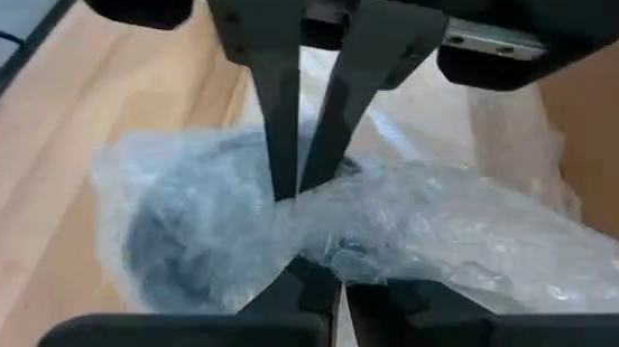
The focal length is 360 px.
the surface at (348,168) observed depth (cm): 11
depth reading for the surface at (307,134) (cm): 12
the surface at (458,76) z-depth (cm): 15
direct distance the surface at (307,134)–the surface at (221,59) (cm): 21
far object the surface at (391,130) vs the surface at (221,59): surface at (221,59)
